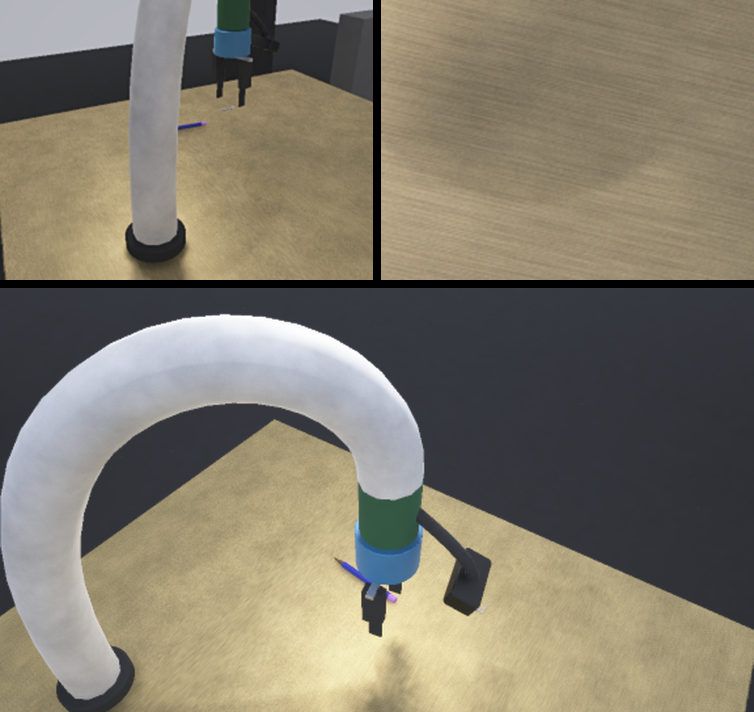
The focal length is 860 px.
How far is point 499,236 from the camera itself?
20.5 centimetres

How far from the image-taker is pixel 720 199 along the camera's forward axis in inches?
8.15

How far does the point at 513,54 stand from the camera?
18.7cm

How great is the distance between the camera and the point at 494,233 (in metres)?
0.205

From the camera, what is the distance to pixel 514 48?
186 millimetres

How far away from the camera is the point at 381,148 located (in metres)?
0.193

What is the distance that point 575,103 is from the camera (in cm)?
19.3

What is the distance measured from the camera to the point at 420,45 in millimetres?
184
